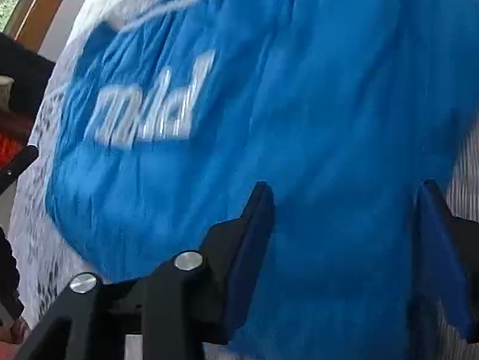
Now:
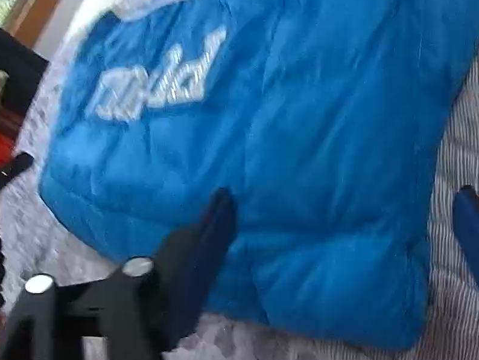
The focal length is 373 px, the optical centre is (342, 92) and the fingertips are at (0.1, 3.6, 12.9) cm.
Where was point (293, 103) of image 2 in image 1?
[279, 150]
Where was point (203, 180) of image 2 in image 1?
[188, 227]
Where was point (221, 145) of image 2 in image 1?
[206, 191]
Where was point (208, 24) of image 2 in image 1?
[197, 46]
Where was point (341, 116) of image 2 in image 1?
[333, 166]
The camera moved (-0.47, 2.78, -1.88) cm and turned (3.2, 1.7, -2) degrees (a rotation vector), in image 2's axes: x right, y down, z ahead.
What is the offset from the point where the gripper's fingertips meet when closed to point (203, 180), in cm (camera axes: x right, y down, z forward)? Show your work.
In image 1: (188, 227)
Lens distortion: too large to triangulate
Depth by eye ≈ 16.8 cm
Right of the camera ≈ -6.8 cm
Down from the camera ≈ 4.3 cm
From the fingertips = (right, down, depth) - fingertips = (-6.8, 4.3, 16.8) - (0.1, 3.6, 12.9) = (-6.9, 0.7, 3.9) cm
Between the fingers? no
